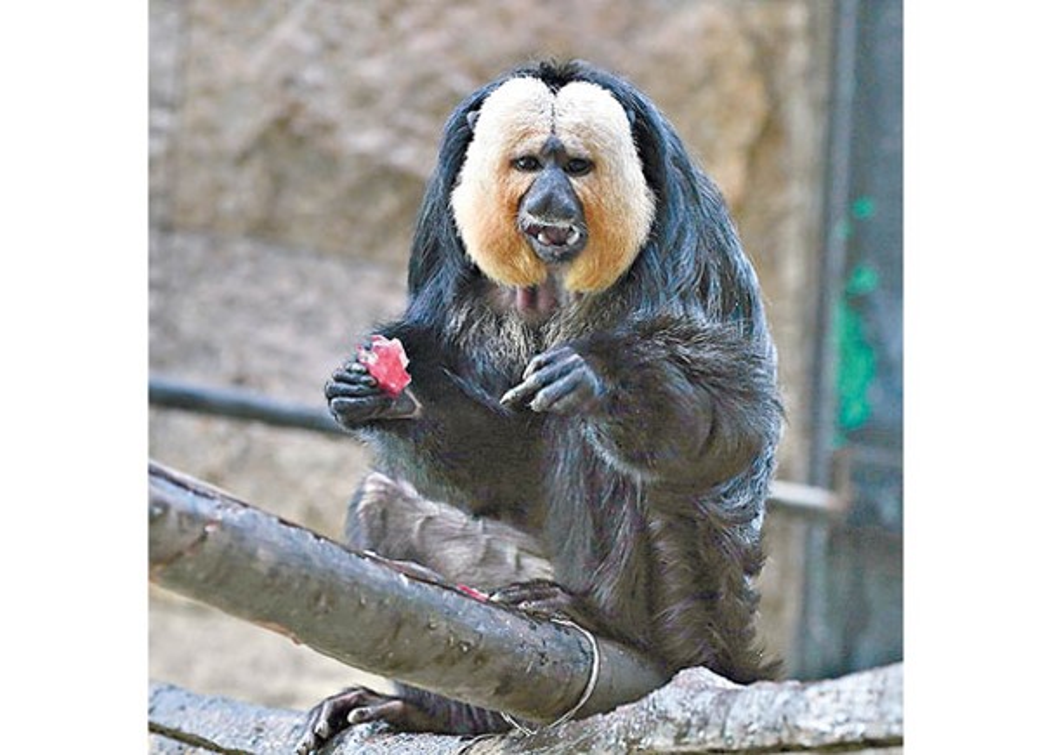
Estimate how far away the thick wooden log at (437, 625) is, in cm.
402.2
